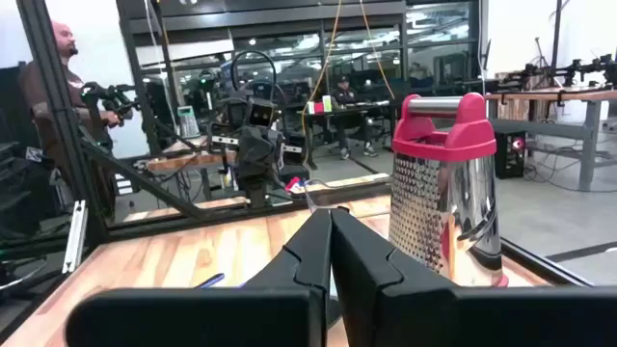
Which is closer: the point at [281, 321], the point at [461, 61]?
point at [281, 321]
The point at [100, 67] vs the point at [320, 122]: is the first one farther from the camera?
No
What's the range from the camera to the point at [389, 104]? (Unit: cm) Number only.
405
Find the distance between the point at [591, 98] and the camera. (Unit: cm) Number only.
240
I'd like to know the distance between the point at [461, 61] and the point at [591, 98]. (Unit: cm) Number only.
215
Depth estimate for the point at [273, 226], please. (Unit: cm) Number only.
69
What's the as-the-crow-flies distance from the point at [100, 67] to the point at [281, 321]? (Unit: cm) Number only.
388
